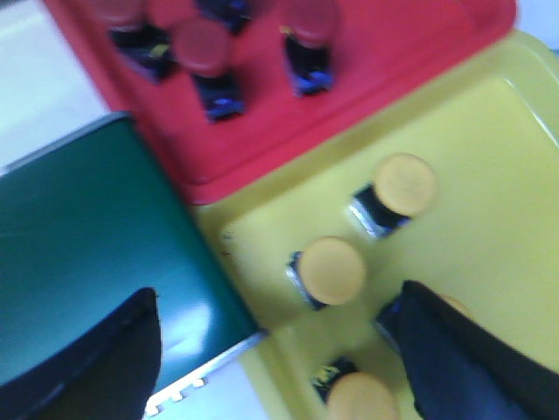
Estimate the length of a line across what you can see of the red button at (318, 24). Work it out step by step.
True size ≈ 3.3 cm
Edges: (286, 24), (339, 24)
Size in pixels = 339 − 286 = 53 px
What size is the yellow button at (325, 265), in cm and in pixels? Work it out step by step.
True size ≈ 3.8 cm
Edges: (307, 247), (356, 295)
Size in pixels = √((356 − 307)² + (295 − 247)²) = 69 px
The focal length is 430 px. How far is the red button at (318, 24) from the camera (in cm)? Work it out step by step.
Depth = focal length × true size / size in pixels = 430 × 3.3 / 53 = 26.8 cm
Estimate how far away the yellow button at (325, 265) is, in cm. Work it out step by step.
Depth = focal length × true size / size in pixels = 430 × 3.8 / 69 = 23.7 cm
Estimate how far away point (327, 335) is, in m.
0.305
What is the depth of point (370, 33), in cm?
36.5
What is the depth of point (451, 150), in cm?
34.4
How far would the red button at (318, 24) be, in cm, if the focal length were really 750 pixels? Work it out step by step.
Depth = focal length × true size / size in pixels = 750 × 3.3 / 53 = 46.7 cm
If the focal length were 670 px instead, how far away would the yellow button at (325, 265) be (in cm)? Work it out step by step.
Depth = focal length × true size / size in pixels = 670 × 3.8 / 69 = 36.9 cm
